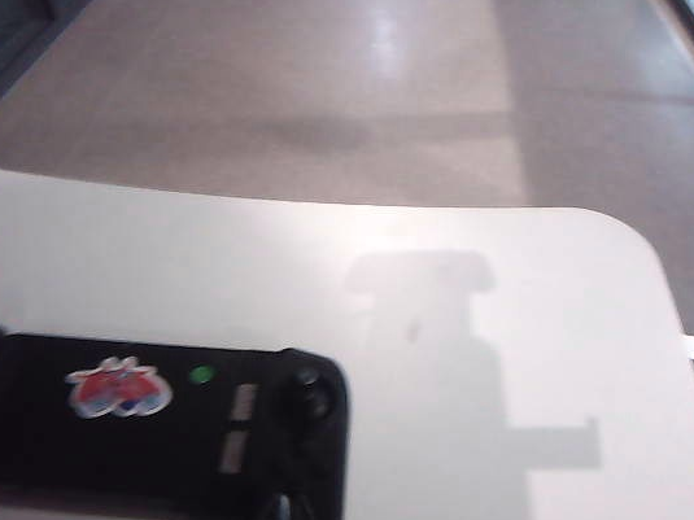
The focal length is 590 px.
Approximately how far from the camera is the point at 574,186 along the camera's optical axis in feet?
5.284

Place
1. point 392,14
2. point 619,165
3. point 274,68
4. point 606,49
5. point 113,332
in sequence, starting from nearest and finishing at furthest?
point 113,332, point 619,165, point 274,68, point 606,49, point 392,14

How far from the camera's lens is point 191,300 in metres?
0.368

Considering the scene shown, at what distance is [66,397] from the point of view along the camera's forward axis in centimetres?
28.6

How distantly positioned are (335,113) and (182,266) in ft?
4.983

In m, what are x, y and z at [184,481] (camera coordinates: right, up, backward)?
(-0.072, -0.098, -0.259)

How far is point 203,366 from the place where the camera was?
0.990 ft

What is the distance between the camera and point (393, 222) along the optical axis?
422 millimetres

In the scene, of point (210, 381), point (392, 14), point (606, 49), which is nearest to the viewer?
point (210, 381)

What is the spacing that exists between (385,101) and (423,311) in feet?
5.288

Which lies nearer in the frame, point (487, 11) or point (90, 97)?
point (90, 97)

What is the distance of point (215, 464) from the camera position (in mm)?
264

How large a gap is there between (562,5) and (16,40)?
2030 mm

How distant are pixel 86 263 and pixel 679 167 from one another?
5.651 ft

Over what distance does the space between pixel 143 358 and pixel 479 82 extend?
74.10 inches

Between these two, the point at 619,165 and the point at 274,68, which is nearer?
the point at 619,165

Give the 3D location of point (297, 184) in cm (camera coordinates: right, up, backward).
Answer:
(-13.2, 20.1, -158.2)

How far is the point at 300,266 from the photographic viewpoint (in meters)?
0.390

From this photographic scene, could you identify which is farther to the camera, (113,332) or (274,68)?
(274,68)

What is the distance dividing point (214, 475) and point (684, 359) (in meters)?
0.272

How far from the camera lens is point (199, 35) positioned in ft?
7.119

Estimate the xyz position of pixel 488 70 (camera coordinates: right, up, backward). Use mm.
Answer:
(483, 647, -2046)

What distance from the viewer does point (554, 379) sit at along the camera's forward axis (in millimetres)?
335
